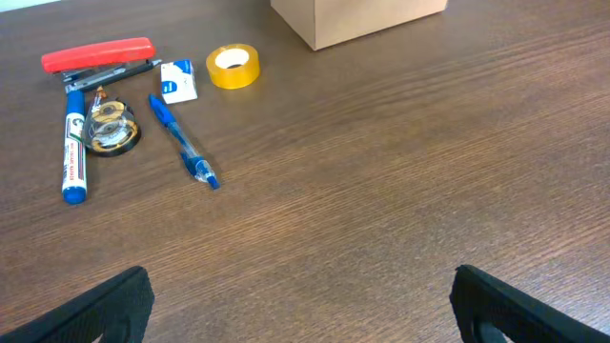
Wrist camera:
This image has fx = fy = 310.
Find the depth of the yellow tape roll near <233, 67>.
32.1cm from the camera.
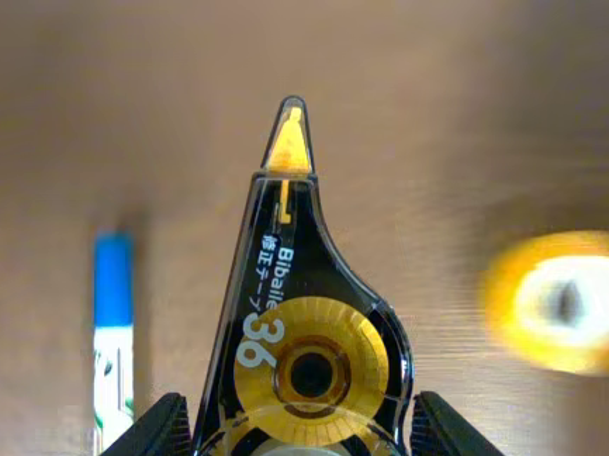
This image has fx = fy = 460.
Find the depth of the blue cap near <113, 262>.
19.8cm from the camera.
